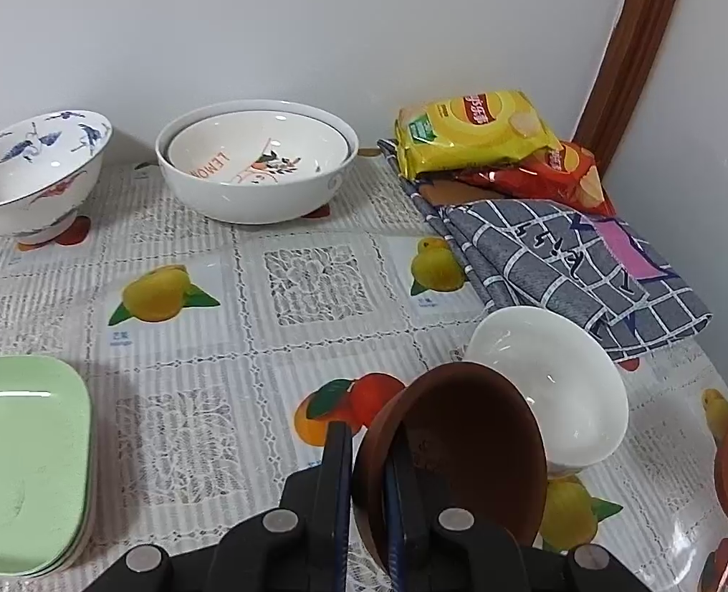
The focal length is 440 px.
the point at (82,126) range from camera (cm) = 38
the point at (358,30) distance to camera (cm) = 45
the point at (366,493) depth (from camera) (cm) = 10
distance from camera to the point at (568,428) (cm) = 30
point-to-point distance the point at (212,69)–the point at (696,151) (cm) = 65
viewer distance to the point at (410,11) (cm) = 45
lens-to-point at (212,69) distance (cm) = 43
camera-to-point at (696,151) distance (cm) = 48
